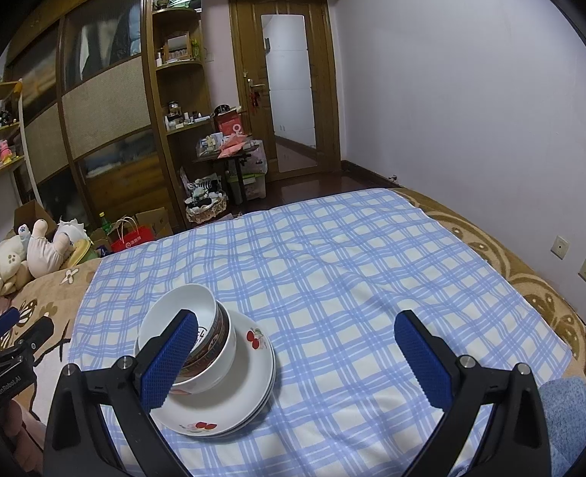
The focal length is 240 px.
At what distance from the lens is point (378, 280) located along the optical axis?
36.5cm

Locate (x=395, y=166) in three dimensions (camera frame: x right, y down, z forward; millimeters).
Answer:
(789, -558, 1631)

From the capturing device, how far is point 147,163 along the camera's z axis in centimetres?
126.2

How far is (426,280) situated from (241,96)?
1970mm

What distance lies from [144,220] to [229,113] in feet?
3.360

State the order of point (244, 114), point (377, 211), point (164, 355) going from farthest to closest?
point (244, 114) → point (377, 211) → point (164, 355)

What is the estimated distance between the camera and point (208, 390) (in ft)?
0.761

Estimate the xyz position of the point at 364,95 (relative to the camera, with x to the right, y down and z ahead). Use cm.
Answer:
(59.9, -121.2, 166.4)

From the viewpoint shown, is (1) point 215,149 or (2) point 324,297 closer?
(2) point 324,297

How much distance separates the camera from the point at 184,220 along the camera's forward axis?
1.472 metres

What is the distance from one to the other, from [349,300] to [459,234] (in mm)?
343

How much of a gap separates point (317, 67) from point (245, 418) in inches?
93.89

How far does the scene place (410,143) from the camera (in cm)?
138.4

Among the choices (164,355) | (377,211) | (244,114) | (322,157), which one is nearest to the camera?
(164,355)

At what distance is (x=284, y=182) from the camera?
84.72 inches

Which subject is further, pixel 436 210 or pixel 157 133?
pixel 157 133

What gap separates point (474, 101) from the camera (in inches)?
30.73

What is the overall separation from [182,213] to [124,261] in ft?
3.263

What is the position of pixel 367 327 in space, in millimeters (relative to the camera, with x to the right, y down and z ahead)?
(101, 121, 293)

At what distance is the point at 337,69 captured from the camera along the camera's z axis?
180.8cm

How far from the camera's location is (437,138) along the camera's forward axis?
1.145 m

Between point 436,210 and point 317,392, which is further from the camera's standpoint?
point 436,210

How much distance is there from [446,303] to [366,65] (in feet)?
6.365
